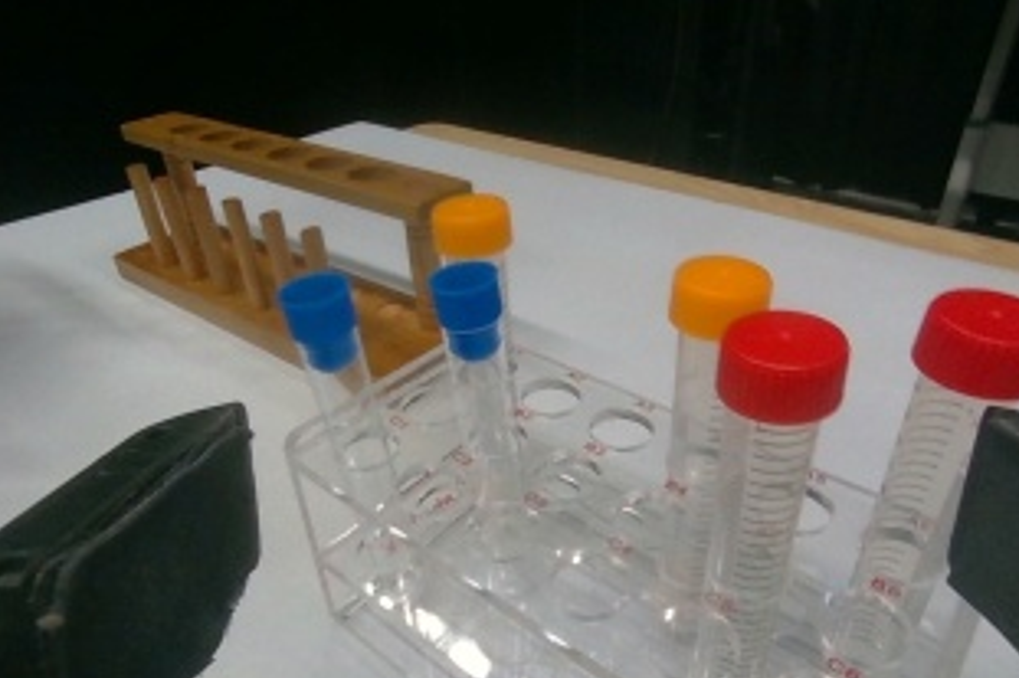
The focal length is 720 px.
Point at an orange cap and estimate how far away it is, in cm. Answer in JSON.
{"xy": [722, 289], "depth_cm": 14.6}
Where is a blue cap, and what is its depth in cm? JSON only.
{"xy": [316, 296], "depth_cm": 16.0}
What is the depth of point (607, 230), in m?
0.48
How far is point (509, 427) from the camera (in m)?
0.19
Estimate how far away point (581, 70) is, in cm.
152.9
